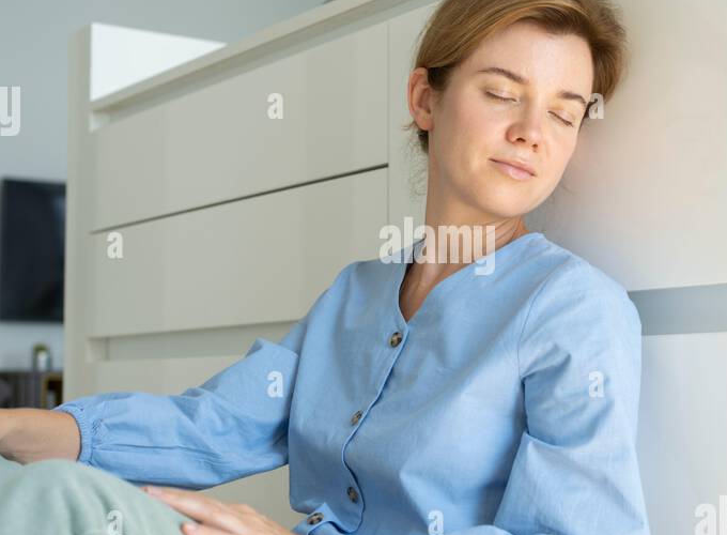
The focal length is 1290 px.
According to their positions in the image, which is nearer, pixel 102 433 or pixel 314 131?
pixel 102 433

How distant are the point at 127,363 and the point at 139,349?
0.05 meters

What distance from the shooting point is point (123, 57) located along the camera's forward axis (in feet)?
10.6

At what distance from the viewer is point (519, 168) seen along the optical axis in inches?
60.1

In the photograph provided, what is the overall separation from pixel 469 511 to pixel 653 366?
34cm

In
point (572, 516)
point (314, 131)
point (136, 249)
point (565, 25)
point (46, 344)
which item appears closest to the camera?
point (572, 516)

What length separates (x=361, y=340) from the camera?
1601mm

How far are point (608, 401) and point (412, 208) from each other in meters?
0.83

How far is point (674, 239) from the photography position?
5.10ft

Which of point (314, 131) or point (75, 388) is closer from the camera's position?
point (314, 131)

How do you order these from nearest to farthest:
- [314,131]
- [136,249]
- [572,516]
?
1. [572,516]
2. [314,131]
3. [136,249]

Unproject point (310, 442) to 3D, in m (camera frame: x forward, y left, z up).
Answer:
(1.56, 0.06, -0.21)

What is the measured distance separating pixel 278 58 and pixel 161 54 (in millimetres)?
868

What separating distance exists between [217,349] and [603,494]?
4.92ft

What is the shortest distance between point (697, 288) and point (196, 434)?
65 cm

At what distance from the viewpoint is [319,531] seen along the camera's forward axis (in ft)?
4.75

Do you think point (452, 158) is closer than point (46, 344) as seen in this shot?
Yes

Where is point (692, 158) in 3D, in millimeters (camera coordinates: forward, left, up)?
(1543, -398, 132)

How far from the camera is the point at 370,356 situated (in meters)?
1.56

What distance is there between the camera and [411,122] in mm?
1993

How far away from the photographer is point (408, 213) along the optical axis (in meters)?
2.07

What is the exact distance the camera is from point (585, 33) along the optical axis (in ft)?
5.11

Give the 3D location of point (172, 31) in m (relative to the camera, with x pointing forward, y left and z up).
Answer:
(7.84, 1.14, 1.42)
